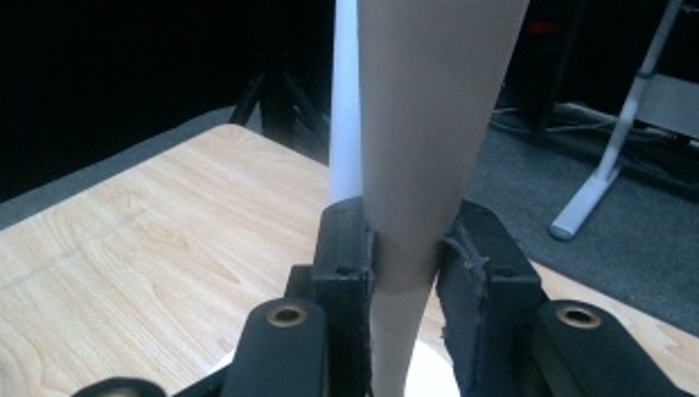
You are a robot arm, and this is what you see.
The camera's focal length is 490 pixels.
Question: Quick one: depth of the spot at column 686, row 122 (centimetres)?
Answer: Estimated at 139.6cm.

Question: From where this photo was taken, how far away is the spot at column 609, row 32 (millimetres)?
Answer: 1714mm from the camera.

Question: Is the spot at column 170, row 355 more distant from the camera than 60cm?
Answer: No

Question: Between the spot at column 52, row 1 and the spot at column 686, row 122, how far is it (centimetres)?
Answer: Roughly 167.1cm in a straight line.

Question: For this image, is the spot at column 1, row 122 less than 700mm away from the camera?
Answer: No

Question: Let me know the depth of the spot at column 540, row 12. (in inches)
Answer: Depth: 68.5in.

